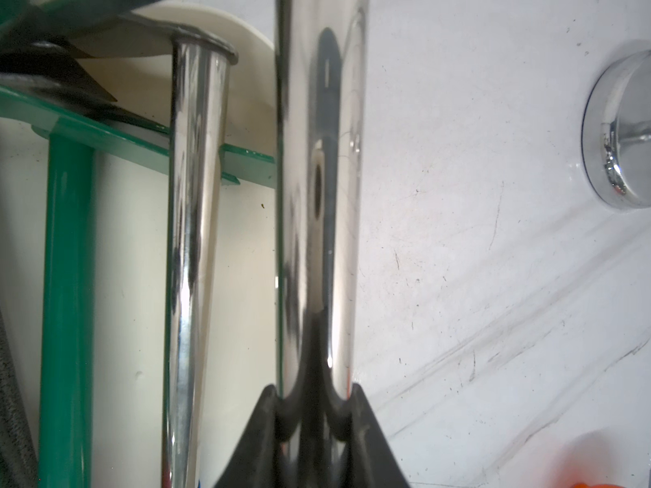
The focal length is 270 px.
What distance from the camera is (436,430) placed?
26.8cm

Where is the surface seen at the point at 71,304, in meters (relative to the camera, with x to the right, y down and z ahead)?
(-0.141, 0.031, 0.146)

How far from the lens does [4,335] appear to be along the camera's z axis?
0.519ft

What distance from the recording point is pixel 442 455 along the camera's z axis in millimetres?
272

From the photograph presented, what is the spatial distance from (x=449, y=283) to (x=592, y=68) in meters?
0.260

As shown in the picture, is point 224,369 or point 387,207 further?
point 387,207

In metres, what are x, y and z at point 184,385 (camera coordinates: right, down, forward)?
(-0.078, 0.072, 0.146)

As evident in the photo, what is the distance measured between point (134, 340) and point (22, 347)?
61 millimetres

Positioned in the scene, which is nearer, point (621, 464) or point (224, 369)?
point (224, 369)

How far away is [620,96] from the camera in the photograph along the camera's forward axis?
0.278 metres

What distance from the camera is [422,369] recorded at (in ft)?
0.848

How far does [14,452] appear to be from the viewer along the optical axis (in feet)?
0.483

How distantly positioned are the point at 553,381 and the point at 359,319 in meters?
0.243

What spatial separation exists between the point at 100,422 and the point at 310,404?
0.675ft

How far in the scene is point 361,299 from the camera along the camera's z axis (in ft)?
0.775

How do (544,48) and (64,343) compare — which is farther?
(544,48)

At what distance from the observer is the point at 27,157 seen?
162 millimetres

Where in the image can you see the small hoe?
[320, 168]
